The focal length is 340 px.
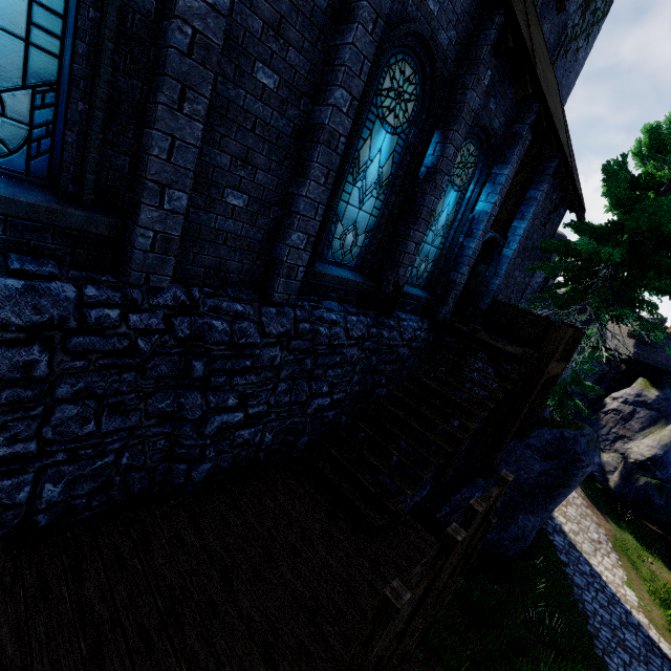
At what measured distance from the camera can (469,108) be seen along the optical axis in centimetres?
645

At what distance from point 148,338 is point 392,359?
17.9ft

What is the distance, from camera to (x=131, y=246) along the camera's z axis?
12.2 feet

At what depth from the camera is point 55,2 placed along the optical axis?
2881 mm

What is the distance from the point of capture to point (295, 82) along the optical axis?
4457mm

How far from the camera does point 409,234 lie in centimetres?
707

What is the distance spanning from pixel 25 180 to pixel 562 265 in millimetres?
14382

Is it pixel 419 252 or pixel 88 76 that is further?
pixel 419 252

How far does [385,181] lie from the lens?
6.48 meters

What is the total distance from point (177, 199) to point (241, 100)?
1.56 m

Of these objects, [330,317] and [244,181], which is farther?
[330,317]

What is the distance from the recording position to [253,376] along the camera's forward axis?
525cm

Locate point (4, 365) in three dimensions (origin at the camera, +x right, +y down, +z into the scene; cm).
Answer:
(-306, 28, 310)

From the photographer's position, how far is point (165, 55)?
323 centimetres

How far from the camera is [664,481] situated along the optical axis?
66.6 feet

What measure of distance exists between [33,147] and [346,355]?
205 inches

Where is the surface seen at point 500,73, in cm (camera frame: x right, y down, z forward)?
(362, -574, 736)

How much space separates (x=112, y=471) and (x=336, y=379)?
3.93 meters

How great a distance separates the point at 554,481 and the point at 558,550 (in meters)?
6.22

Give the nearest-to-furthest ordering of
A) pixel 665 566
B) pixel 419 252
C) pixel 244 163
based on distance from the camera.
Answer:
1. pixel 244 163
2. pixel 419 252
3. pixel 665 566

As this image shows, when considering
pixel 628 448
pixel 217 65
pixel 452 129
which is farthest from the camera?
pixel 628 448

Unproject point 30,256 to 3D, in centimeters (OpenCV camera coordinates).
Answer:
(-310, -81, 342)
